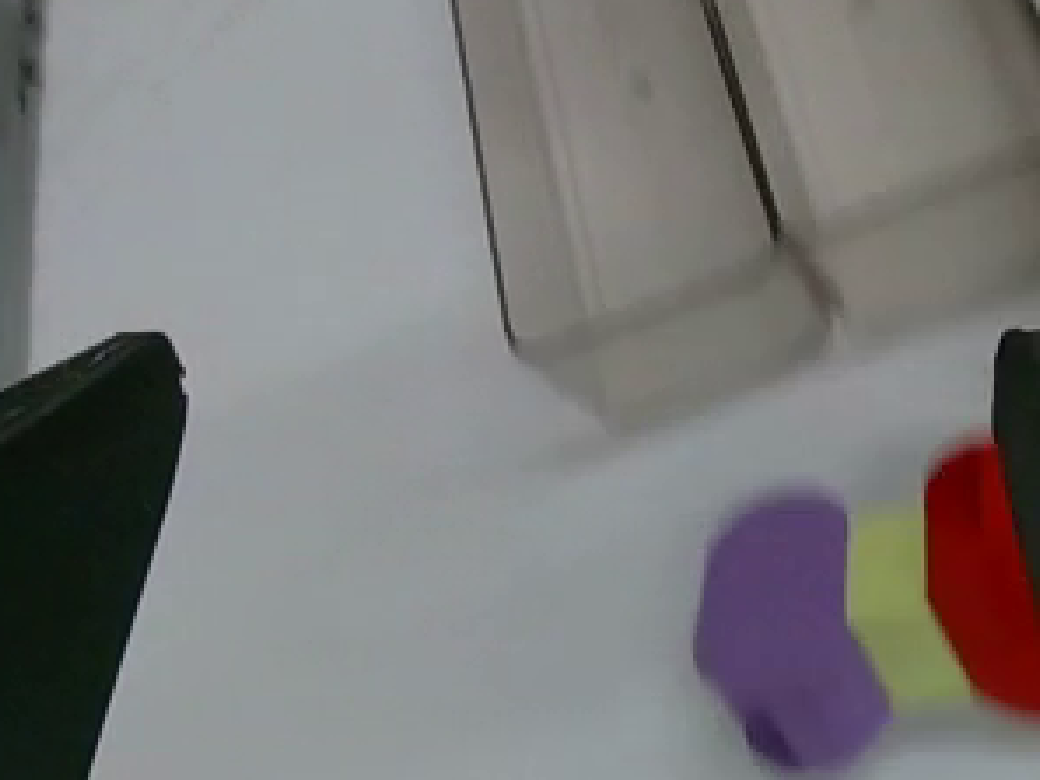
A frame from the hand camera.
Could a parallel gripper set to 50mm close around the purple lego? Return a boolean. True
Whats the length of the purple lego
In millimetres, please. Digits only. 65
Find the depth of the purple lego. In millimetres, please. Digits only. 309
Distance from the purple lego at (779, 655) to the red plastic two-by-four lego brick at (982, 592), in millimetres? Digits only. 48
